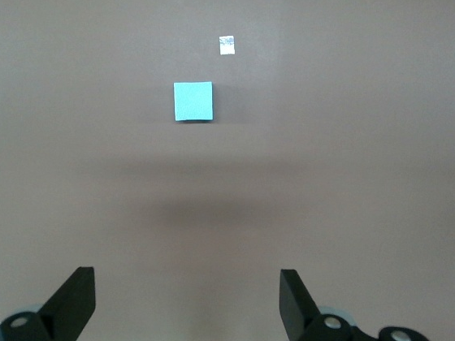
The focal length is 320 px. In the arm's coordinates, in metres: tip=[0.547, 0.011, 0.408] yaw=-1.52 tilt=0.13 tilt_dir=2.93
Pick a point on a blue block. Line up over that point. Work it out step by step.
Blue block: pixel (193, 96)
Spot straight below the gripper: (210, 141)
Gap right in the picture: about -0.024 m
Gap up in the picture: about 0.082 m
Picture right, in the arm's axes = (cos(yaw), sin(yaw)) = (cos(-1.52), sin(-1.52)) = (0.051, -0.999)
Picture up, in the arm's axes = (-sin(yaw), cos(yaw)) = (0.999, 0.051)
Move = gap right * picture right + gap up * picture up = -0.024 * (0.051, -0.999) + 0.082 * (0.999, 0.051) = (0.081, 0.028) m
Target = tip + move = (0.547, 0.011) + (0.081, 0.028) = (0.628, 0.039) m
Length of the move = sqrt(0.081^2 + 0.028^2) = 0.086 m
Lined up before the move (within 0.02 m)? 0.086 >= 0.02, so no
